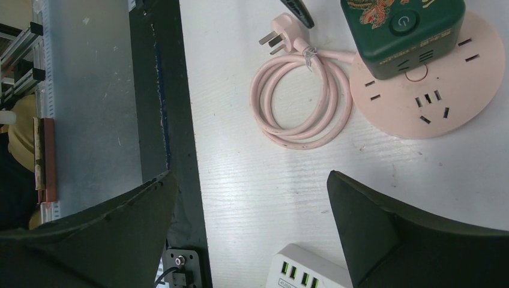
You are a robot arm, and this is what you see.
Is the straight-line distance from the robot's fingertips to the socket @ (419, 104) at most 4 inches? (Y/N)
N
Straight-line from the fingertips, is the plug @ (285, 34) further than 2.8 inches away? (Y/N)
Y
